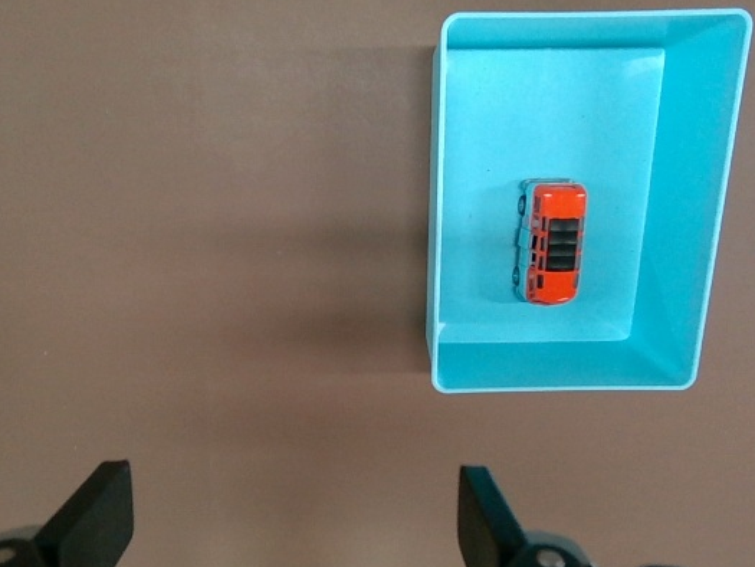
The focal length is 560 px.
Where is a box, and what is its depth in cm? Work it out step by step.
Location: (695, 189)
Edge pixels: (430, 197), (724, 205)
Size in pixels = sqrt((724 - 430)^2 + (205 - 197)^2) = 294 px
Real size: about 24.2 cm
Depth = focal length * real size / size in pixels = 560 * 24.2 / 294 = 46.1 cm
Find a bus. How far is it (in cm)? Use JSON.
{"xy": [552, 242], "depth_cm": 51.4}
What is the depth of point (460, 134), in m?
0.55
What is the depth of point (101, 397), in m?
0.62
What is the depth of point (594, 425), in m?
0.62
